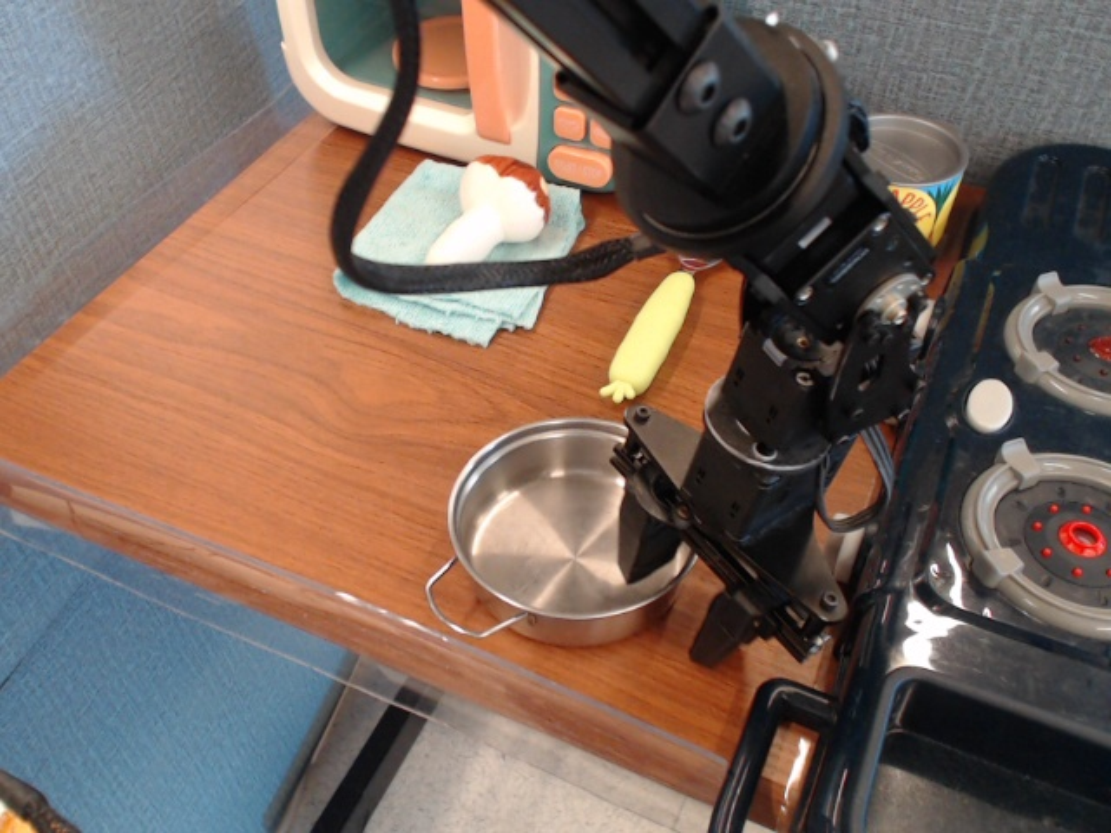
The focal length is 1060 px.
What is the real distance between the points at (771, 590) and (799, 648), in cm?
2.0
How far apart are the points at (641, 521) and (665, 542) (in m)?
0.029
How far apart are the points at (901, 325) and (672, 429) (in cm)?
12.3
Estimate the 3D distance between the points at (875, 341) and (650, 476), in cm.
12.5
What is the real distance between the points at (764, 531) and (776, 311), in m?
0.083
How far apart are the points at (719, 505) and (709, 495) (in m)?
0.005
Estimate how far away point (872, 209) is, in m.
0.237
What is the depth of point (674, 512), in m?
0.375
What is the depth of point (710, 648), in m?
0.373
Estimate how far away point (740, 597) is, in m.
0.349
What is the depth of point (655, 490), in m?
0.373
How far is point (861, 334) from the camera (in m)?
0.261
